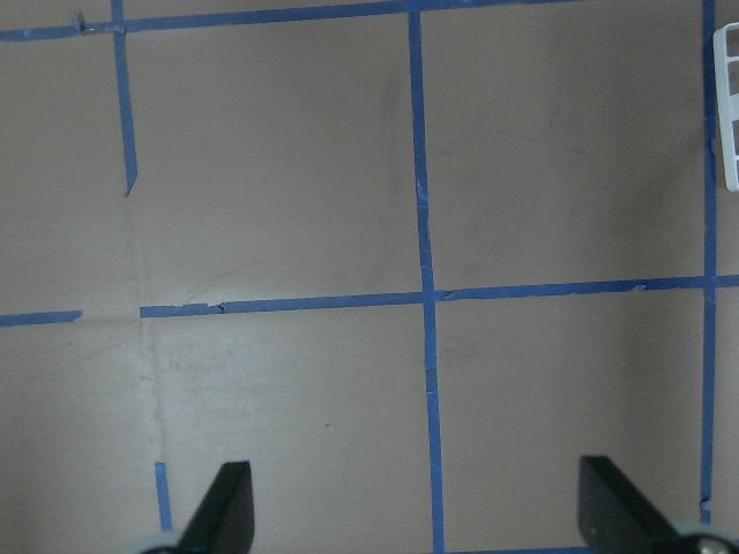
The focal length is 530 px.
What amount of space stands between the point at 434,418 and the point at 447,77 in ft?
0.954

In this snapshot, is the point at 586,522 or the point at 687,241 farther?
the point at 687,241

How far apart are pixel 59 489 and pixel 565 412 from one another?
46.2 centimetres

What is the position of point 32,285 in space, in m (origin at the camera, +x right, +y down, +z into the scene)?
(-0.300, 0.011, 0.465)

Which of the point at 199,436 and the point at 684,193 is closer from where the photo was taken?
the point at 684,193

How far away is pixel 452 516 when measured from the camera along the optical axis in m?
0.481

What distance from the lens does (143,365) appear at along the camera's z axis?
47.1cm

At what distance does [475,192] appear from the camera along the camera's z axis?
449mm

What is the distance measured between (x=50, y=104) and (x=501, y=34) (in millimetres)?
380

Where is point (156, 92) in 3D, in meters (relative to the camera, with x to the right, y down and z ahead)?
(-0.183, -0.151, 0.444)

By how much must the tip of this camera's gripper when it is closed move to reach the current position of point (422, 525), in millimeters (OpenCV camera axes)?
(31, 168, 323)

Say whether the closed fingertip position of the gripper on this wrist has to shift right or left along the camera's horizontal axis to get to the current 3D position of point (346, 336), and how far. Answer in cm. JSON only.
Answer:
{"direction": "left", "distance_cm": 3.6}

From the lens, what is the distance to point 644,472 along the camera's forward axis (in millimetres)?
473

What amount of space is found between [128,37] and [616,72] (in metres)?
0.402

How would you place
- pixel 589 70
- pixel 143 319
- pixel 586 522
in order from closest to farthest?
pixel 586 522
pixel 589 70
pixel 143 319

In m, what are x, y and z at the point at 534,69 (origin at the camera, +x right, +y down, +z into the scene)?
(0.129, -0.167, 0.437)

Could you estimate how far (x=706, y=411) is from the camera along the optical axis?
46.6cm

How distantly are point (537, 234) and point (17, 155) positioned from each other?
447 mm

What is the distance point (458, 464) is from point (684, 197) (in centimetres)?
29.9

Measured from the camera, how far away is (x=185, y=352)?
1.537 ft

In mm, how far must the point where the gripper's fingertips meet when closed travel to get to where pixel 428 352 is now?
307

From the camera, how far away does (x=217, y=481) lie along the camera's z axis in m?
0.132

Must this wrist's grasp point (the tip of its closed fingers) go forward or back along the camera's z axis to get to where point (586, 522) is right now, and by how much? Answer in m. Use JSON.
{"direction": "back", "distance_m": 0.019}

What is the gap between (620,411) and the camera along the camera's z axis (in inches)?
18.39

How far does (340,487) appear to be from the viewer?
48.0 centimetres

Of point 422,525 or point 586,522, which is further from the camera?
point 422,525

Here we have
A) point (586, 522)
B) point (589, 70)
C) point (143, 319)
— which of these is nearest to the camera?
point (586, 522)
